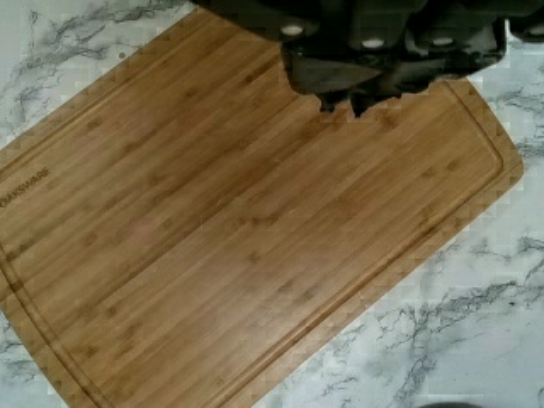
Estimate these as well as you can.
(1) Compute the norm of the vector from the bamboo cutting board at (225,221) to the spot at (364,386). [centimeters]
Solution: 17.2 centimeters.
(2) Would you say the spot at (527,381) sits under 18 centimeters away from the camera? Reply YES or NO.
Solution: NO.
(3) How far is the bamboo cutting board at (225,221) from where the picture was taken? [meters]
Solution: 0.432 meters.
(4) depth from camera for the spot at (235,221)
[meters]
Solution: 0.432 meters.
